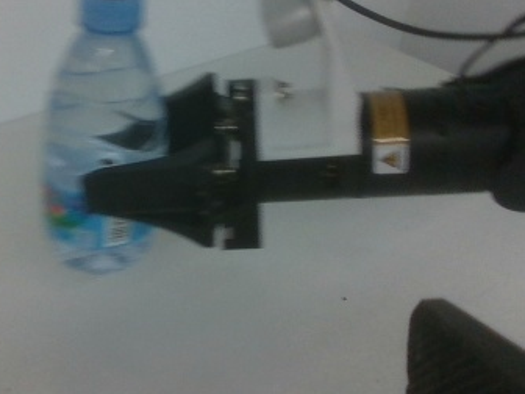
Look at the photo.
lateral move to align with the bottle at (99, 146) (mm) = left 42
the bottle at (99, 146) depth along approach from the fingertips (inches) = 9.1
